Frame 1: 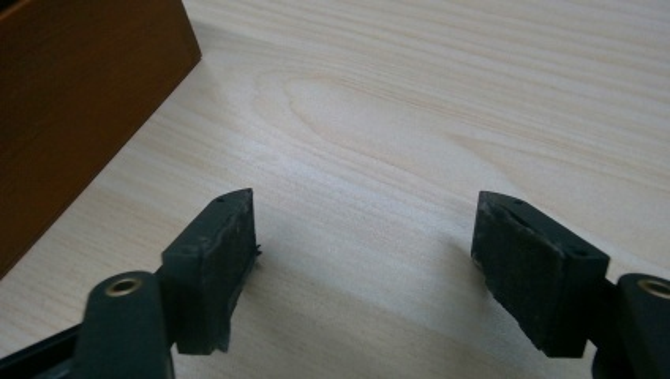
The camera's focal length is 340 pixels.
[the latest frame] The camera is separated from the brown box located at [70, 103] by 4.0 in.
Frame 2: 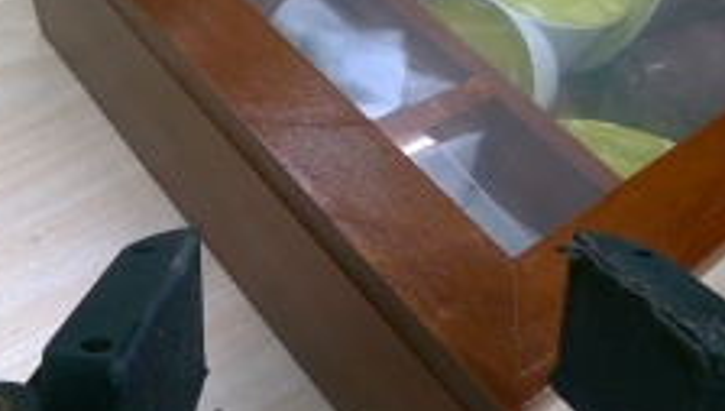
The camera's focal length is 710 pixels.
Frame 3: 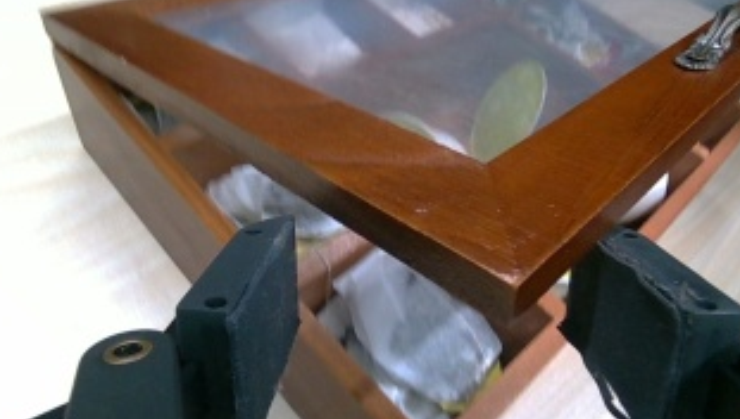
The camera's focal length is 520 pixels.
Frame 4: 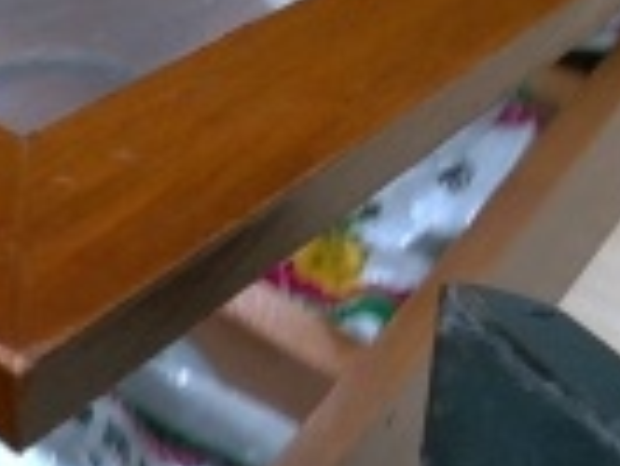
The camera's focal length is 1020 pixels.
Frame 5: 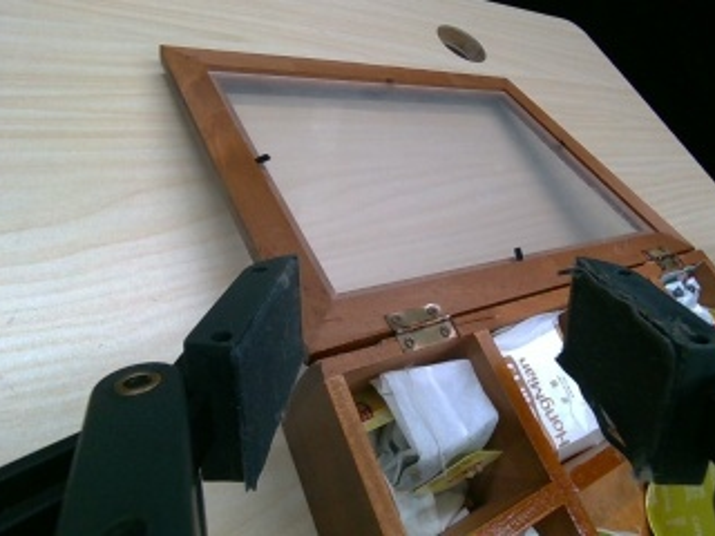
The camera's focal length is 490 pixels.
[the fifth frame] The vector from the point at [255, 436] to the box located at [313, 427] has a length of 3.3 in.
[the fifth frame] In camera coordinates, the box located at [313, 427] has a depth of 6.2 in.
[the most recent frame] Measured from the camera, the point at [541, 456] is 6.2 in away.
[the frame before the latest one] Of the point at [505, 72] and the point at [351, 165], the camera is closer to the point at [351, 165].
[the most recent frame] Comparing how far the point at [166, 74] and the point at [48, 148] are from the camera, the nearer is the point at [48, 148].
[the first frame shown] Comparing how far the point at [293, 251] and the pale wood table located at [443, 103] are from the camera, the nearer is the point at [293, 251].
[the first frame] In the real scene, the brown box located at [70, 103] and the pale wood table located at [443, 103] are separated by 5.0 in, point to point.
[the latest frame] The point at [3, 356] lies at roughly 6.5 in from the camera.
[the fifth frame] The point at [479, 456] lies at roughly 6.4 in from the camera.
